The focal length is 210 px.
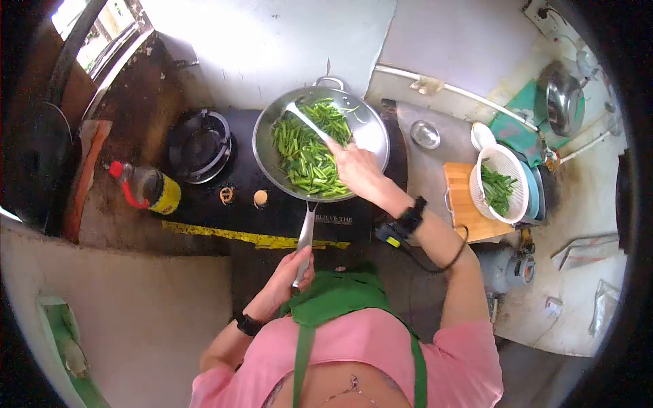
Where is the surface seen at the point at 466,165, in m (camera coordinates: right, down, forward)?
(0.553, -0.132, 0.596)

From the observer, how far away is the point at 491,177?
489 mm

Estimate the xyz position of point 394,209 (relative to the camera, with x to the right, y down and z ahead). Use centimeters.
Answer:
(13.2, 1.1, 32.1)

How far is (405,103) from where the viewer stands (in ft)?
2.177

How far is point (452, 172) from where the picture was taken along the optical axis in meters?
0.599

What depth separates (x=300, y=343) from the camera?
212mm

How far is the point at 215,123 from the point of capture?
23.57 inches

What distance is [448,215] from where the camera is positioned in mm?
576

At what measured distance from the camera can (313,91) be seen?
0.558m

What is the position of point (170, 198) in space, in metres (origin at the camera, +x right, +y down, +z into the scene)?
(-0.399, -0.010, 0.487)

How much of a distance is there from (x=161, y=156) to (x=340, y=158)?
0.613 meters

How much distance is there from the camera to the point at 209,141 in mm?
581

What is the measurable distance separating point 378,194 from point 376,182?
0.067 ft

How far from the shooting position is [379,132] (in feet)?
1.716

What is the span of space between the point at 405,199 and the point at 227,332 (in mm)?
402
